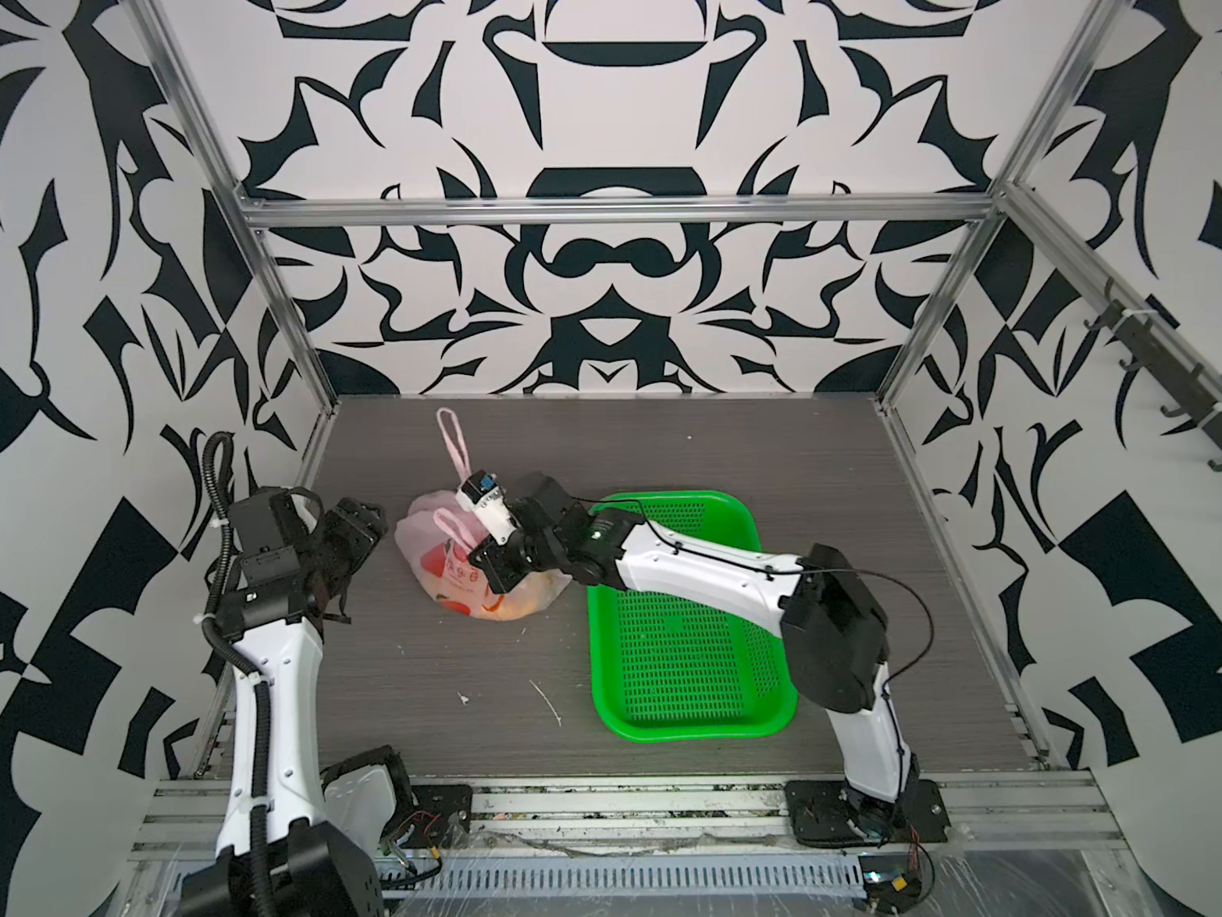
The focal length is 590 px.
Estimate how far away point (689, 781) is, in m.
0.789
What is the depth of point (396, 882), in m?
0.734
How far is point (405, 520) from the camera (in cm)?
94.0
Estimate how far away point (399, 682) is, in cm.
89.1
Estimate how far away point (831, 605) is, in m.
0.558
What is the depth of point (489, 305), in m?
1.127
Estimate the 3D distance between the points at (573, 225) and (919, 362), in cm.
74.2
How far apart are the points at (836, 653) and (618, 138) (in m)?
0.776
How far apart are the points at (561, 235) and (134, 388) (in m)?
0.660
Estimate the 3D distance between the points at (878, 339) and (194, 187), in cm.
122.3
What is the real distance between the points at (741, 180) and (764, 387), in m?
0.463
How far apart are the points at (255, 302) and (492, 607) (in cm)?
68.2
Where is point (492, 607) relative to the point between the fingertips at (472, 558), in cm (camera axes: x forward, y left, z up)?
6.2, -1.9, -8.4
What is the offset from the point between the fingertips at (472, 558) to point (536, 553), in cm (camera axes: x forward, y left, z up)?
-11.7, -10.0, 2.5
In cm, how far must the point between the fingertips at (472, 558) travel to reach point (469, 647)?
16.2
